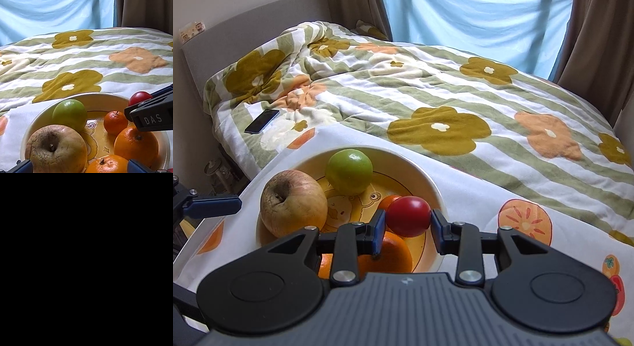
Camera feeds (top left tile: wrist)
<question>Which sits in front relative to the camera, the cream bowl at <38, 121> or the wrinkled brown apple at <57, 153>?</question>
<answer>The wrinkled brown apple</answer>
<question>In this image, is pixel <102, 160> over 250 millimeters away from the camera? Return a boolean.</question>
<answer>False</answer>
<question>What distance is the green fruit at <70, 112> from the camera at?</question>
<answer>243 millimeters</answer>
